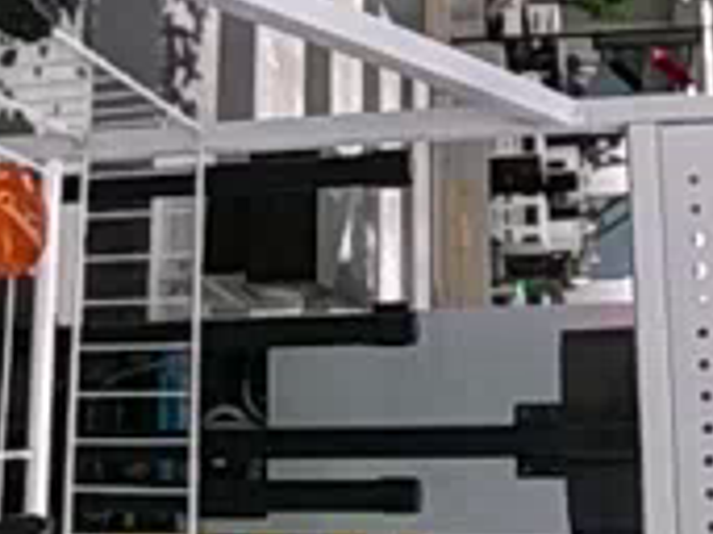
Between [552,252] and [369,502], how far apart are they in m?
7.099

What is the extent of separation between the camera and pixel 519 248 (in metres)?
8.552

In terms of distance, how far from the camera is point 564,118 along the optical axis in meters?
0.468

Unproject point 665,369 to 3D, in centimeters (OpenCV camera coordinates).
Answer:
(15.7, 5.2, 44.7)

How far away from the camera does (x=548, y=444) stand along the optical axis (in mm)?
1323

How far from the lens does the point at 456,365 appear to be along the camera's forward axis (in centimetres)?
216.6

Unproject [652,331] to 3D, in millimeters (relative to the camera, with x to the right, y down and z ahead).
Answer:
(151, 33, 452)

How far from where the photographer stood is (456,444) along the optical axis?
136.2cm

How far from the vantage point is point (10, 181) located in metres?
0.304

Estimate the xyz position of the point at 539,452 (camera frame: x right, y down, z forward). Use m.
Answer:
(0.275, 0.277, 1.331)

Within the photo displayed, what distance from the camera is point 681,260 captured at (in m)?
0.454

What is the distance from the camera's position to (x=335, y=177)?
174.4 cm

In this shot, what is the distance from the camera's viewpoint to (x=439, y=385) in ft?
7.104
